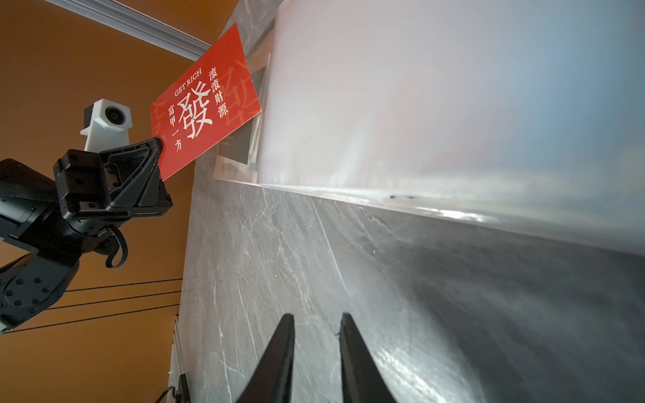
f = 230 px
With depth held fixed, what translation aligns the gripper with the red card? The offset is 108 millimetres left and 65 millimetres up.
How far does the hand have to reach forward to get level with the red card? Around 177 millimetres forward.
